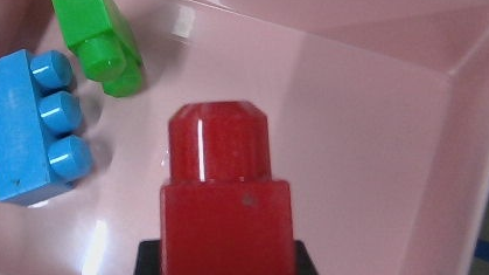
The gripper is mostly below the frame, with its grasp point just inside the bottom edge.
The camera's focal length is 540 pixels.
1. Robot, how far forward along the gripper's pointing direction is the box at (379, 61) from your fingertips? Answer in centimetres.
19
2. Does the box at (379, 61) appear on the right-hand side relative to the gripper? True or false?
true
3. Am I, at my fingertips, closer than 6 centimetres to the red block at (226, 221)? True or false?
true
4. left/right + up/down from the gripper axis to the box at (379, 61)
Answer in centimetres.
11 to the right, then 5 up
